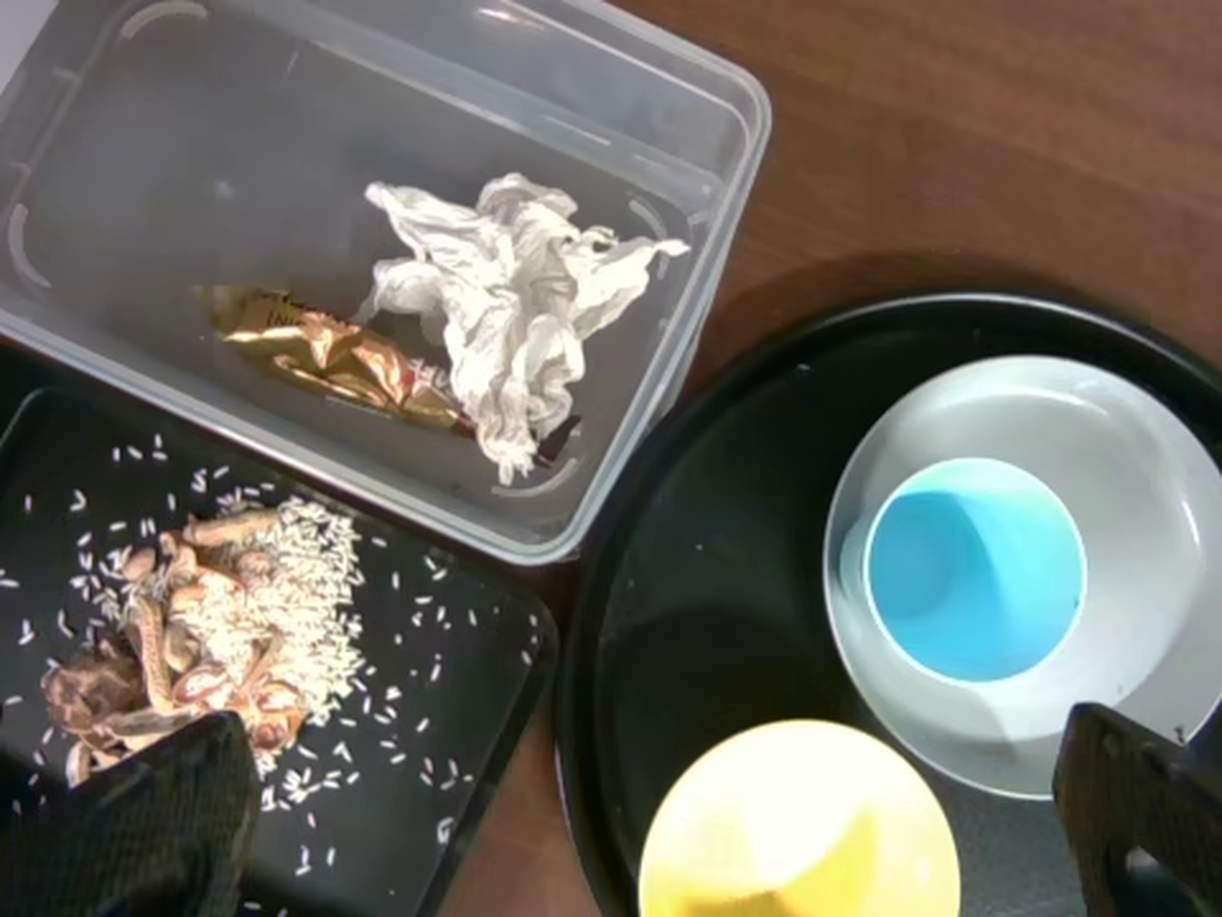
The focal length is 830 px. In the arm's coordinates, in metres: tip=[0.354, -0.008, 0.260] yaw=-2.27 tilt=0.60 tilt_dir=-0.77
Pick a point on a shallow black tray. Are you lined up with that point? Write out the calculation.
Shallow black tray: pixel (698, 648)
Spot straight below the gripper: (630, 628)
Error right in the picture ≈ 0.031 m
Error up in the picture ≈ -0.008 m
Picture right, in the arm's axes = (cos(yaw), sin(yaw)) = (cos(-2.27), sin(-2.27)) = (-0.644, -0.765)
Picture up, in the arm's axes = (-sin(yaw), cos(yaw)) = (0.765, -0.644)
Move = error right × picture right + error up × picture up = 0.031 × (-0.644, -0.765) + (-0.008) × (0.765, -0.644) = (-0.026, -0.019) m
New position = tip + move = (0.354, -0.008) + (-0.026, -0.019) = (0.328, -0.027) m
Distance to move = √((-0.026)² + (-0.019)²) = 0.032 m
Lined up (within 0.02 m)? 0.032 ≥ 0.02, so no
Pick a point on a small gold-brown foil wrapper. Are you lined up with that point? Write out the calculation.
Small gold-brown foil wrapper: pixel (314, 347)
Spot straight below the gripper: (630, 628)
Error right in the picture ≈ -0.133 m
Error up in the picture ≈ 0.113 m
Picture right, in the arm's axes = (cos(yaw), sin(yaw)) = (cos(-2.27), sin(-2.27)) = (-0.644, -0.765)
Picture up, in the arm's axes = (-sin(yaw), cos(yaw)) = (0.765, -0.644)
Move = error right × picture right + error up × picture up = -0.133 × (-0.644, -0.765) + 0.113 × (0.765, -0.644) = (0.172, 0.029) m
New position = tip + move = (0.354, -0.008) + (0.172, 0.029) = (0.526, 0.021) m
Distance to move = √(0.172² + 0.029²) = 0.174 m
Lined up (within 0.02 m)? 0.174 ≥ 0.02, so no
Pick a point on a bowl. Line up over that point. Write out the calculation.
Bowl: pixel (1050, 416)
Spot straight below the gripper: (630, 628)
Error right in the picture ≈ 0.190 m
Error up in the picture ≈ 0.097 m
Picture right, in the arm's axes = (cos(yaw), sin(yaw)) = (cos(-2.27), sin(-2.27)) = (-0.644, -0.765)
Picture up, in the arm's axes = (-sin(yaw), cos(yaw)) = (0.765, -0.644)
Move = error right × picture right + error up × picture up = 0.190 × (-0.644, -0.765) + 0.097 × (0.765, -0.644) = (-0.048, -0.208) m
New position = tip + move = (0.354, -0.008) + (-0.048, -0.208) = (0.306, -0.216) m
Distance to move = √((-0.048)² + (-0.208)²) = 0.213 m
Lined up to begin with (within 0.02 m)? 0.213 ≥ 0.02, so no
